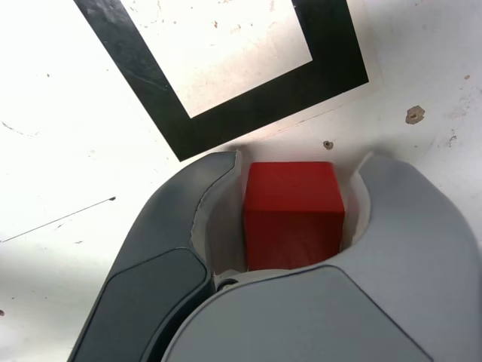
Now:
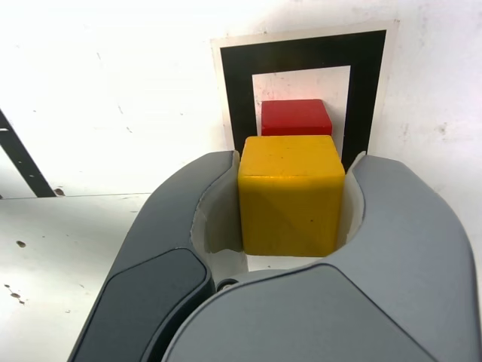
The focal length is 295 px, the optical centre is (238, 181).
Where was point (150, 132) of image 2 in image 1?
[31, 120]
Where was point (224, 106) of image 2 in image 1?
[91, 38]
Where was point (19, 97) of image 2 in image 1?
out of view
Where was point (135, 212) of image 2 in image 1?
[81, 242]
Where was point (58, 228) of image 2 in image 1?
[20, 285]
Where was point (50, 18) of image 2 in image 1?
out of view
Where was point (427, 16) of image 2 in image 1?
out of view
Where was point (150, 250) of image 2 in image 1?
on the gripper
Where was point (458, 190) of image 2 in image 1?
out of view
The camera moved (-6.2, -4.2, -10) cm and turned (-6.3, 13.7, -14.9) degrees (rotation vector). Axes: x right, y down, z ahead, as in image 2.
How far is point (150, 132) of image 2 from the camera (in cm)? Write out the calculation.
Match in image 1: (31, 120)
Lens distortion: small
With the camera's turn undone = (31, 120) rotated by (6.3, -13.7, 14.9) degrees = (-75, -11)
Shift in x = -75 - 150 = -225 px
Pixels from centre = -75 - 238 = -313 px
Depth = (focal length × move right - pixels from centre × move ahead) / shift = (295 × (-6.2) - (-313) × (-10)) / (-225) = (-1829 - 3130) / (-225) = -4959 / (-225) = 22.0 cm
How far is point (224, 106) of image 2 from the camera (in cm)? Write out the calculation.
Match in image 1: (91, 38)
Lens distortion: small
With the camera's turn undone = (91, 38) rotated by (6.3, -13.7, 14.9) degrees = (34, -84)
Shift in x = 34 - 224 = -190 px
Pixels from centre = 34 - 238 = -204 px
Depth = (focal length × move right - pixels from centre × move ahead) / shift = (295 × (-6.2) - (-204) × (-10)) / (-190) = (-1829 - 2040) / (-190) = -3869 / (-190) = 20.4 cm
